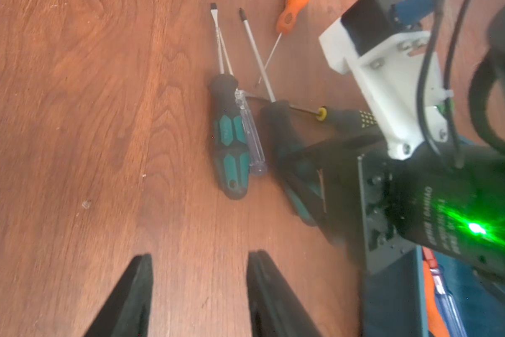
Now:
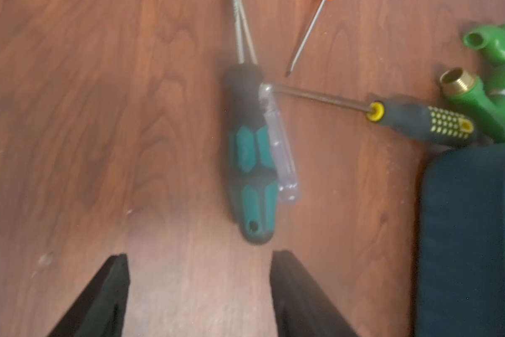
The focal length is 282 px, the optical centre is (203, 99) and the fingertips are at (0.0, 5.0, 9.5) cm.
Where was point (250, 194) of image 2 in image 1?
[230, 160]
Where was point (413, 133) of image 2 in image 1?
[349, 129]
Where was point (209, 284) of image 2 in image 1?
[201, 232]
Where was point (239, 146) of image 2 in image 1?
[221, 128]
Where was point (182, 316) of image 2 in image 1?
[182, 256]
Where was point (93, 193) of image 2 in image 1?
[119, 160]
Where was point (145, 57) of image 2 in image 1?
[155, 70]
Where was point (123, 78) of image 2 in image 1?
[140, 83]
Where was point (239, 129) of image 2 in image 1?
[221, 117]
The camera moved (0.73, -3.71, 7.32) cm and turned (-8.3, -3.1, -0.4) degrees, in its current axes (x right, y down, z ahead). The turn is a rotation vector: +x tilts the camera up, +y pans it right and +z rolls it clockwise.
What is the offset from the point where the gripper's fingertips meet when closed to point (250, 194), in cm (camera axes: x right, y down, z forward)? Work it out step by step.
Same point in image 1: (230, 160)
Lens distortion: small
Without the rotation = (230, 160) rotated by (8.3, 3.1, 0.4) degrees = (245, 119)
Parallax in y = 119 - 194 = -75 px
Pixels from centre = 119 - 99 = 20 px
Depth = (focal length * move down - pixels from centre * move ahead) / parallax = (282 * (-3.71) - 20 * 7.32) / (-75) = (-1046.22 - 146.4) / (-75) = -1192.62 / (-75) = 15.9 cm
Right of the camera: about 2.7 cm
Down from the camera: about 5.1 cm
From the fingertips = (right, down, depth) - fingertips = (2.7, 5.1, 15.9) - (0.0, 5.0, 9.5) = (2.7, 0.1, 6.4) cm
Would closing now pinch that exact spot? no
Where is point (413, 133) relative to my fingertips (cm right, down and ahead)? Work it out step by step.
Same point in image 1: (349, 129)
Lens distortion: small
Without the rotation = (349, 129) rotated by (8.3, 3.1, 0.4) degrees = (368, 89)
Parallax in x = 368 - 413 = -45 px
Pixels from centre = 368 - 203 = 165 px
Depth = (focal length * move right - pixels from centre * move ahead) / parallax = (282 * 0.73 - 165 * 7.32) / (-45) = (205.86 - 1207.8) / (-45) = -1001.94 / (-45) = 22.3 cm
Right of the camera: about 16.7 cm
Down from the camera: about 2.5 cm
From the fingertips = (right, down, depth) - fingertips = (16.7, 2.5, 22.3) - (0.0, 5.0, 9.5) = (16.7, -2.5, 12.8) cm
Would closing now pinch that exact spot? no
